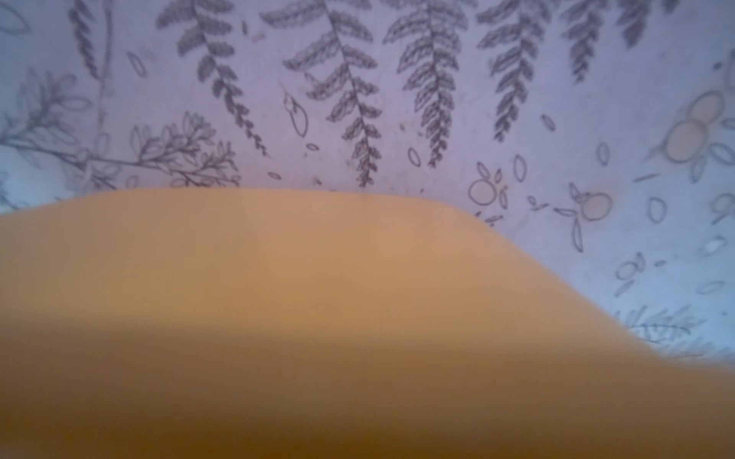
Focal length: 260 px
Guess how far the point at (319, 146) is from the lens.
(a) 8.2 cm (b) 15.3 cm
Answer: (a) 8.2 cm
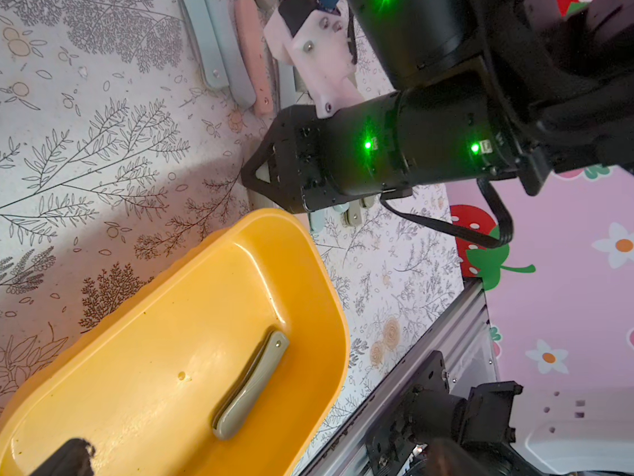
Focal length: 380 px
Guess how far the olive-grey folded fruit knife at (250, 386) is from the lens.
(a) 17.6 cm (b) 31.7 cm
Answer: (b) 31.7 cm
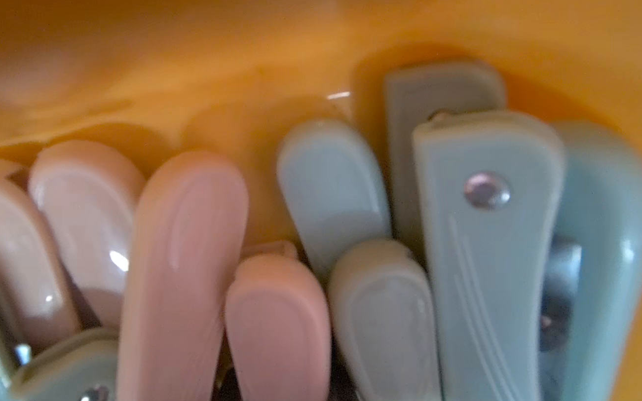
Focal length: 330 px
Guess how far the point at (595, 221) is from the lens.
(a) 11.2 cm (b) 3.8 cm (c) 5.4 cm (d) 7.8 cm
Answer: (d) 7.8 cm
